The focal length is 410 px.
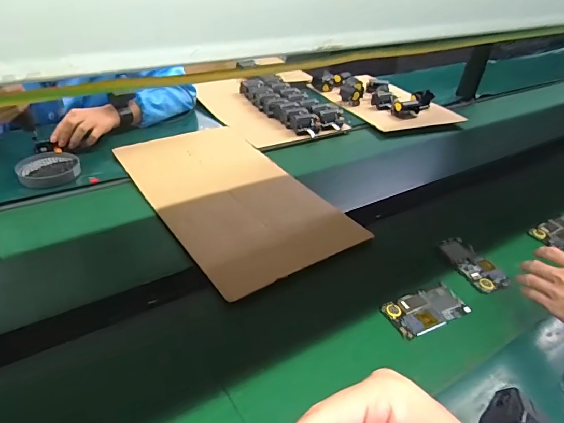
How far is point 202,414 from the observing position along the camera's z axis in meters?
0.47

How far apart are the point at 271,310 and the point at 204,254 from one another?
0.464ft

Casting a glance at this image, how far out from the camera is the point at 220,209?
77.3 cm

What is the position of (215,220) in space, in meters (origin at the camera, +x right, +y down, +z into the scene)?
(-0.121, 0.016, 0.743)

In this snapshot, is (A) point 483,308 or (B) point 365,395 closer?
(B) point 365,395

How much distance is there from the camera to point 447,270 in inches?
27.01

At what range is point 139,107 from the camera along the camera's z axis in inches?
40.23

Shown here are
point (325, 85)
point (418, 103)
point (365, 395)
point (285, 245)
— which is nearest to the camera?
point (365, 395)

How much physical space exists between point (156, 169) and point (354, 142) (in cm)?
51.7

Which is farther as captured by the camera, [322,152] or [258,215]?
[322,152]

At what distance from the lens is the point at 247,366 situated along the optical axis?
65.6cm

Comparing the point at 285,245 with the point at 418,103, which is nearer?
the point at 285,245

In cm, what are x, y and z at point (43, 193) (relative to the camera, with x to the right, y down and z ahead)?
(-45.0, -3.4, 76.8)

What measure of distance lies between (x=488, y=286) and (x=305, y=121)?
586 mm

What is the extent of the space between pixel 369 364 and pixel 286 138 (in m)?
0.64

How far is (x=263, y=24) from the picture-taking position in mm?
916

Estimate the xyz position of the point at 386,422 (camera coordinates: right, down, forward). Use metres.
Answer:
(0.054, 0.109, 0.215)

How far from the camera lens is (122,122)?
99.5 centimetres

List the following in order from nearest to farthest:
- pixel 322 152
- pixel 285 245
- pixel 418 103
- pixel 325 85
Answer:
pixel 285 245, pixel 322 152, pixel 418 103, pixel 325 85

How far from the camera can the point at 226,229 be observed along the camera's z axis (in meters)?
0.72

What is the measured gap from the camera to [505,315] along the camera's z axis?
619 millimetres

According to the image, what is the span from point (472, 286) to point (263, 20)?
68.8cm

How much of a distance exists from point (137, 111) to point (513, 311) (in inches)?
35.44
